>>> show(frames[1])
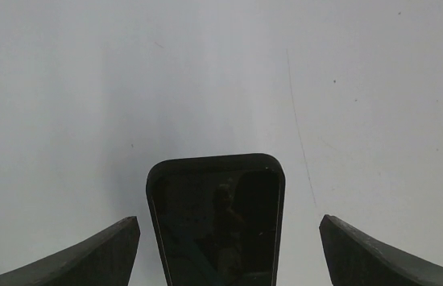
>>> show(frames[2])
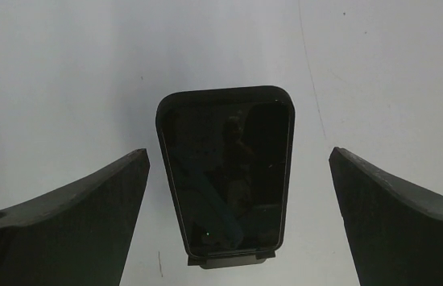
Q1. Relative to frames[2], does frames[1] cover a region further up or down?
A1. up

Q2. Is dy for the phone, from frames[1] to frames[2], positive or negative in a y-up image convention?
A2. positive

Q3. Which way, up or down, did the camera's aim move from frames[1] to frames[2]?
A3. down

